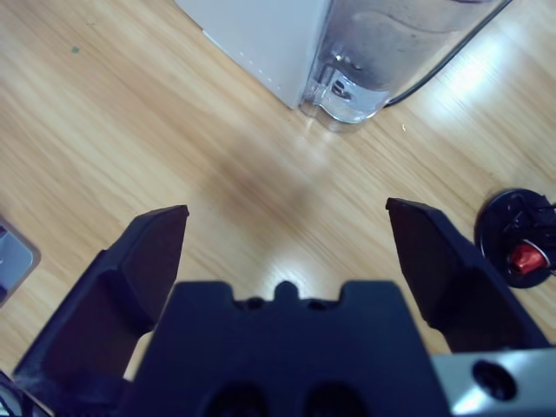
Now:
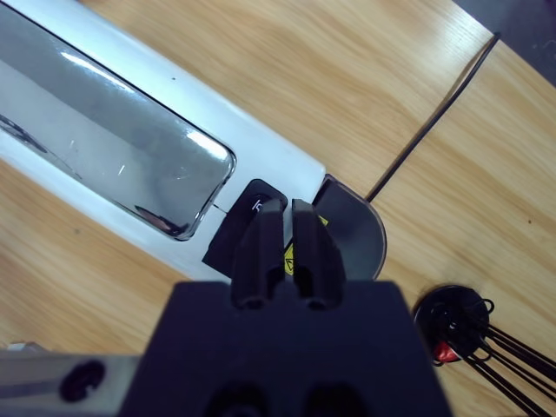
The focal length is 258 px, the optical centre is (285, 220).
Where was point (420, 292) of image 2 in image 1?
[487, 194]
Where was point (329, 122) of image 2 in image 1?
out of view
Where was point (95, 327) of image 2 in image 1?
[63, 175]
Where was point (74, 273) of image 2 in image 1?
[56, 99]
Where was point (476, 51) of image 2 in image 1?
out of view
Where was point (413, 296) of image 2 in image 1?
[479, 199]
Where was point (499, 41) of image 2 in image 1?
out of view
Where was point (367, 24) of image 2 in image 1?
out of view
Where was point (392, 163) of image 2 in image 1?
[459, 43]
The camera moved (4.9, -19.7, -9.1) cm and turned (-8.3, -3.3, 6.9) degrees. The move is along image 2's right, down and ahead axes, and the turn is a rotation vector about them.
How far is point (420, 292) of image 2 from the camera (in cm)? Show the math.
In image 1: (487, 194)
Lens distortion: small
With the camera's turn undone = (487, 194) rotated by (8.3, 3.3, -6.9) degrees = (512, 126)
Disparity in y = 126 − 292 = -166 px
Pixels from centre = 126 − 220 = -94 px
Depth = (focal length × move down − pixels from centre × move ahead) / disparity = (258 × (-19.7) − (-94) × (-9.1)) / (-166) = (-5082.6 − 855.4) / (-166) = -5938 / (-166) = 35.8 cm
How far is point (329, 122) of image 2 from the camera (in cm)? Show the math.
In image 1: out of view, so can't triangulate
Depth ≈ 33.4 cm
